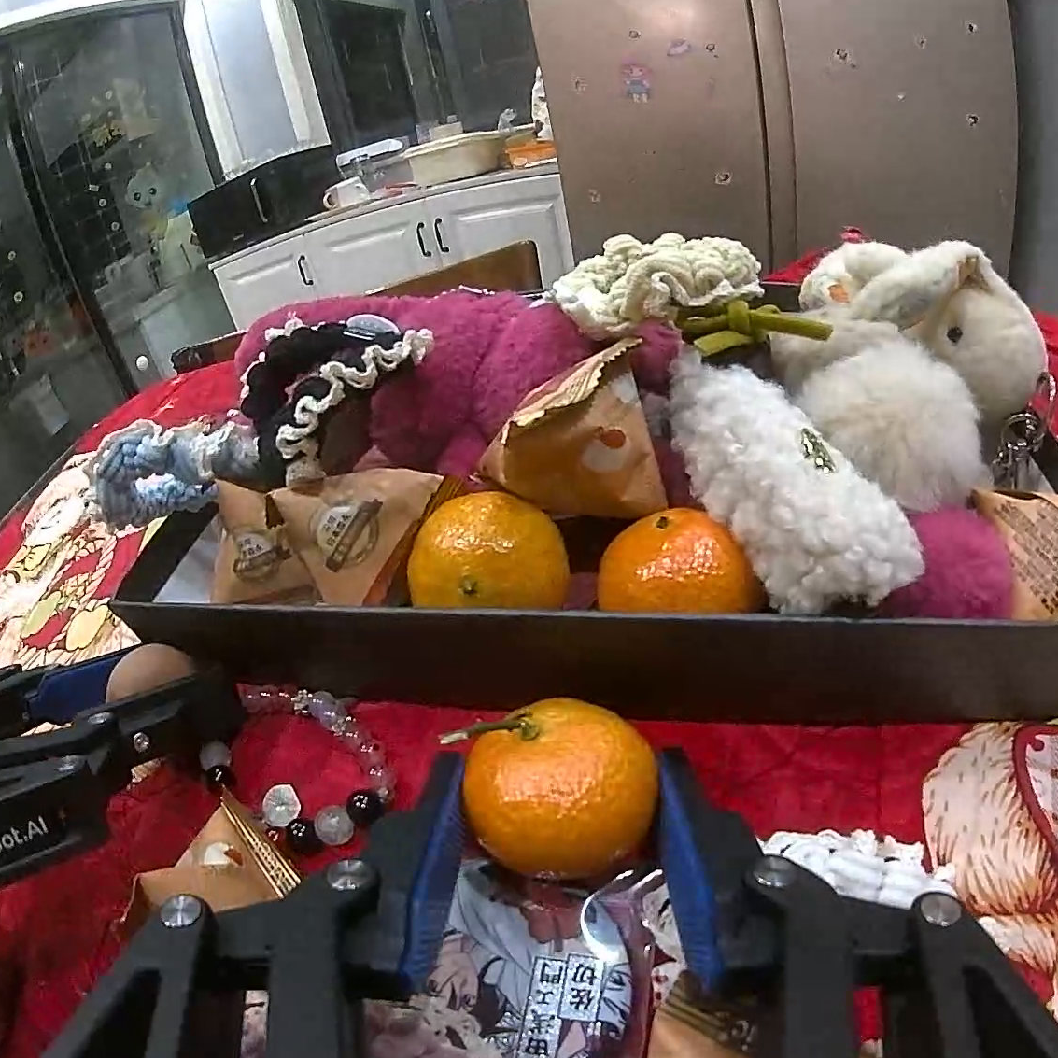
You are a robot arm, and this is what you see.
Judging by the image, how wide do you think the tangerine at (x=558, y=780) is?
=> ~3.7 cm.
